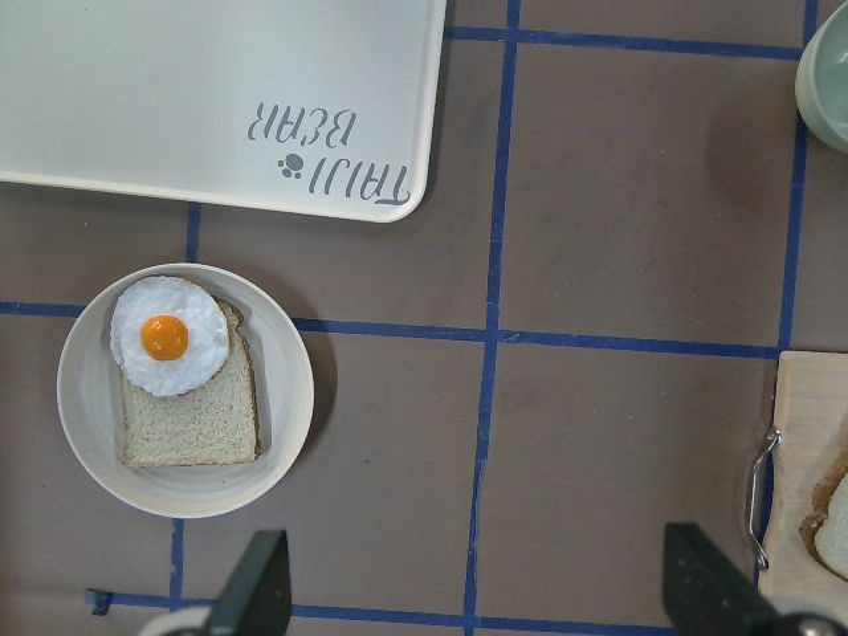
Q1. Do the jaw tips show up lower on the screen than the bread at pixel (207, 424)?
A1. Yes.

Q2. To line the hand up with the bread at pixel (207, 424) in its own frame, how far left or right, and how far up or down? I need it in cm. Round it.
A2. Shift 18 cm to the left and 6 cm down.

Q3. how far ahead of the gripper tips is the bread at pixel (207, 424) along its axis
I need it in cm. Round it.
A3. That'd be 32 cm.

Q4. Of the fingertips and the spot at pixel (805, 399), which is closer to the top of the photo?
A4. The spot at pixel (805, 399) is closer to the top edge than the fingertips.

